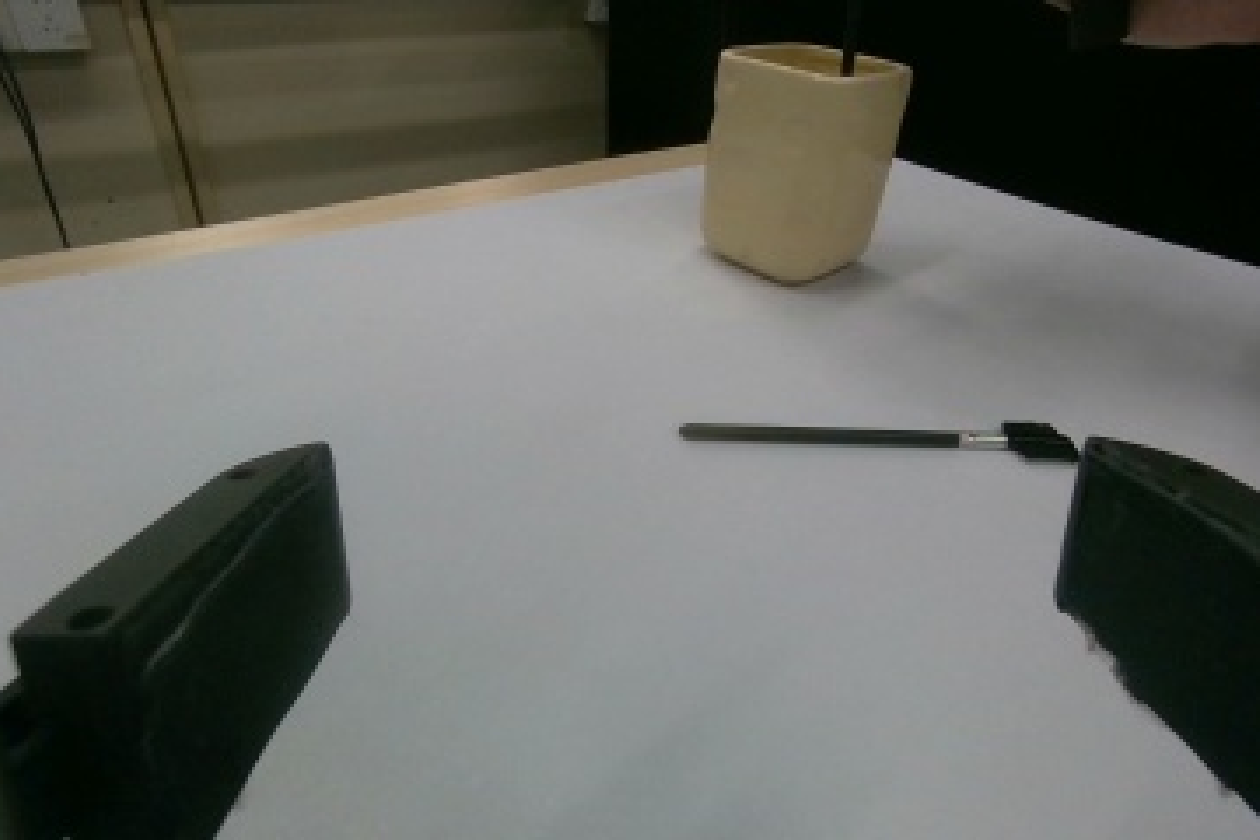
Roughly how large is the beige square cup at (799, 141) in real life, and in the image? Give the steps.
Actual size ~ 13.7 cm
Edge pixels: (771, 276), (820, 47)
Size in the image = sqrt((820 - 771)**2 + (276 - 47)**2) = 234 px
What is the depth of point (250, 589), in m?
0.071
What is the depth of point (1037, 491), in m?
0.286
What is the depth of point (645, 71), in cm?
131.6
